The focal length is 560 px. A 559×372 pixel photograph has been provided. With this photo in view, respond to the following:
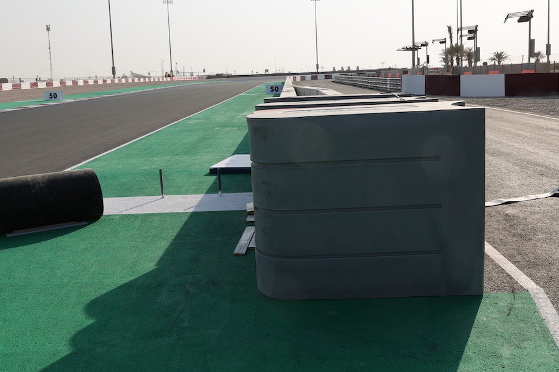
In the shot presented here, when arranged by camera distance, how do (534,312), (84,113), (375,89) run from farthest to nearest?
(375,89)
(84,113)
(534,312)

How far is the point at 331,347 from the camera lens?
3408 millimetres

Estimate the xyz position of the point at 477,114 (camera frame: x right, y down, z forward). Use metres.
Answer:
(1.36, -0.49, 3.80)

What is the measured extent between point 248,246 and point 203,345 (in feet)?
6.03

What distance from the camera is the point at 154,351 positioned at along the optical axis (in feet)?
11.3

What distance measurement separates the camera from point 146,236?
5.83 m

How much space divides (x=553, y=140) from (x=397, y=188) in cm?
953

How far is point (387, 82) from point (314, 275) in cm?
3261

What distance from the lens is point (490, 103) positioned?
2355 centimetres

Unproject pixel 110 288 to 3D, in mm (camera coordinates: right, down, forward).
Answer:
(-1329, 805, 4475)

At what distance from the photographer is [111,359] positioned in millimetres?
3355

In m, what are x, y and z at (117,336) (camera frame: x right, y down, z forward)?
(-1.03, 0.96, 3.65)

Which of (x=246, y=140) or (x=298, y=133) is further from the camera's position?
(x=246, y=140)

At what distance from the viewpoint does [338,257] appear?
159 inches

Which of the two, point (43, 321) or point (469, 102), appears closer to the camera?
point (43, 321)

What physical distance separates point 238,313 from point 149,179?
537 cm

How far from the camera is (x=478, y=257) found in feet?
13.1

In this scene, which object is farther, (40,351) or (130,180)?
(130,180)

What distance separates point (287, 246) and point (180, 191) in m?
4.19

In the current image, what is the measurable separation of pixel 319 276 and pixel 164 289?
1.24 meters

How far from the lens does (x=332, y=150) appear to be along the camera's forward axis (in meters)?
3.87

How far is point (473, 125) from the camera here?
380 cm

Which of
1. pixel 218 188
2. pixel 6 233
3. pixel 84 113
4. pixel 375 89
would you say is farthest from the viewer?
pixel 375 89
